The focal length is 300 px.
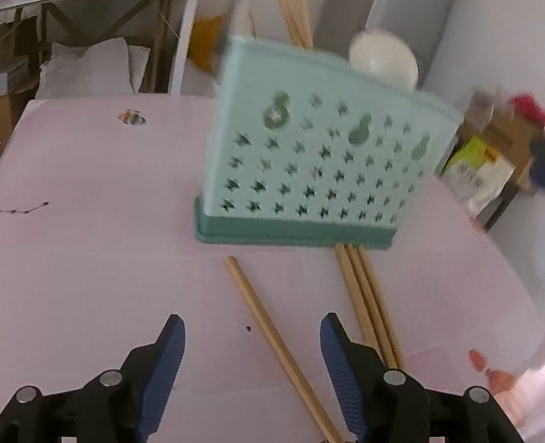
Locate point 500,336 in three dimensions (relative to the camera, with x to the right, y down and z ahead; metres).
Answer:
(0.234, 0.109, 0.224)

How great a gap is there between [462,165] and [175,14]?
5.814ft

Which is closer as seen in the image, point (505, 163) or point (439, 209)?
point (439, 209)

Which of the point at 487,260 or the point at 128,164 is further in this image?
the point at 487,260

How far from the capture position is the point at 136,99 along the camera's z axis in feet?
1.37

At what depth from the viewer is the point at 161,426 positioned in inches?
4.47

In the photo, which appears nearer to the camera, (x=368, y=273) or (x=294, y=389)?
(x=294, y=389)

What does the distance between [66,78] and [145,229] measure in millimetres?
1277

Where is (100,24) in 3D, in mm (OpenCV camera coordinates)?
(-979, -1200, 1288)

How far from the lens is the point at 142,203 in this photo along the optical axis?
9.18 inches

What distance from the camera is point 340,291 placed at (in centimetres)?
21.9

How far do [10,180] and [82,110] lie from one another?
0.19 meters

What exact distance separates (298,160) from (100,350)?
166mm

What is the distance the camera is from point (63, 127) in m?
0.30

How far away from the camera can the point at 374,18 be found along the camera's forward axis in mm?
1399

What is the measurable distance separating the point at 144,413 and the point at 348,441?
12.5 centimetres

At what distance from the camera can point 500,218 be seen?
4.348 feet

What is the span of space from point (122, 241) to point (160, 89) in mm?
1594

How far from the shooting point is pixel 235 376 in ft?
0.48

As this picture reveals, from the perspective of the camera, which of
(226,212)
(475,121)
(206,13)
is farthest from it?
(206,13)

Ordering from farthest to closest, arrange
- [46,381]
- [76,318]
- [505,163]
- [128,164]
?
[505,163]
[128,164]
[76,318]
[46,381]

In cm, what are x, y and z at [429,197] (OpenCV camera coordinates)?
(23.9, -4.0, 41.7)

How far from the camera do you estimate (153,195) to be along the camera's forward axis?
24.5 centimetres
